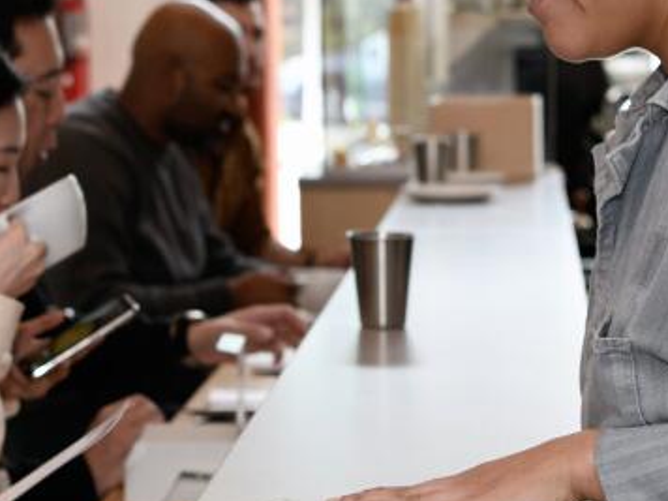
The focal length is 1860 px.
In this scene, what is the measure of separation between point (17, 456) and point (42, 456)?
0.26 ft

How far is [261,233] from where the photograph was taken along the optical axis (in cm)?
555

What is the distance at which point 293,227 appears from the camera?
8.63 meters

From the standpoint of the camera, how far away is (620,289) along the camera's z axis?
1438 millimetres

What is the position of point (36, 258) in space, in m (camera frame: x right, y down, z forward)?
(-0.41, 0.01, 2.58)

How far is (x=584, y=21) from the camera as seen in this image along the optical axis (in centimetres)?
145

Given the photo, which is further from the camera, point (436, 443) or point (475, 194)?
point (475, 194)

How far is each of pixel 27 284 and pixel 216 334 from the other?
3.30ft

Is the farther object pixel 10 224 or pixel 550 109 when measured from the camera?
pixel 550 109

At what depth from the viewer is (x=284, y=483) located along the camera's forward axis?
1.44 metres

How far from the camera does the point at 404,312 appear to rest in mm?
2243

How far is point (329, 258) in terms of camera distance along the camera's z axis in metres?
5.28

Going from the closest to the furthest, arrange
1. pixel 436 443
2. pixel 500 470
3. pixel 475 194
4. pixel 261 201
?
pixel 500 470 → pixel 436 443 → pixel 475 194 → pixel 261 201

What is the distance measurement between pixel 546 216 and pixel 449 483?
2.43 metres

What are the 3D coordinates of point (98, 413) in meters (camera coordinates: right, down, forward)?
(-0.44, 0.30, 3.44)

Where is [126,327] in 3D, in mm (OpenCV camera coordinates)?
(-409, 152, 3662)

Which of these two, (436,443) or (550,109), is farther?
(550,109)

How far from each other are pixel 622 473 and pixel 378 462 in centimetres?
29

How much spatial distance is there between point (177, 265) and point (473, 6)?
2.35 meters

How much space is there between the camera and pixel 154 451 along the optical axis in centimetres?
271

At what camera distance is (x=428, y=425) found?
167 centimetres

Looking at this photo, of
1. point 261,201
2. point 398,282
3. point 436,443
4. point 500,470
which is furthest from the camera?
point 261,201

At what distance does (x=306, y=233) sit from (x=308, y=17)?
236 centimetres
